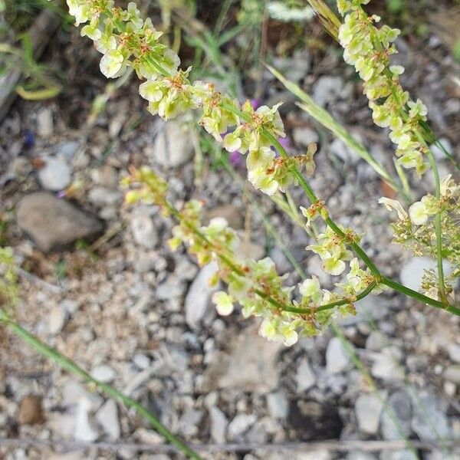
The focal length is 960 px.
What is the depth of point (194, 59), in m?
0.590
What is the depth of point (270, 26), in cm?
58.3
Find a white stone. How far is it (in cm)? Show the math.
Location: (247, 365)
Edges: (208, 384), (283, 346)
Span in the image = √((283 − 208)² + (384 − 346)²) = 84 px
Physical span ≈ 4.4 cm
Depth = focal length × physical span ÷ span in the image = 960 × 4.4 ÷ 84 = 50.3 cm
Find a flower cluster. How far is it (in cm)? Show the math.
Location: (250, 271)
Edges: (123, 182), (328, 320)
Span in the image = √((328 − 123)² + (320 − 182)²) = 247 px
Physical span ≈ 7.0 cm
Depth = focal length × physical span ÷ span in the image = 960 × 7.0 ÷ 247 = 27.2 cm
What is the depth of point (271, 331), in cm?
27.3
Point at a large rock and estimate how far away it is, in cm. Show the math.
Location: (54, 221)
Edges: (18, 211), (99, 232)
Span in the image = √((99 − 18)² + (232 − 211)²) = 84 px
Physical span ≈ 4.9 cm
Depth = focal length × physical span ÷ span in the image = 960 × 4.9 ÷ 84 = 56.0 cm
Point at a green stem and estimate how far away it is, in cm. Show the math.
Location: (436, 219)
Edges: (416, 130), (445, 303)
Span in the image = √((445 − 416)² + (303 − 130)²) = 175 px
Physical span ≈ 5.0 cm
Depth = focal length × physical span ÷ span in the image = 960 × 5.0 ÷ 175 = 27.4 cm
